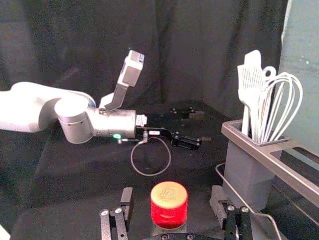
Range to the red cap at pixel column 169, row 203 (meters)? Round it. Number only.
0.14
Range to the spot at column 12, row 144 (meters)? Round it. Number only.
0.75
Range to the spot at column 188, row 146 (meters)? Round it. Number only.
0.38
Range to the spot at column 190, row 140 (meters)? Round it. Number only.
0.37
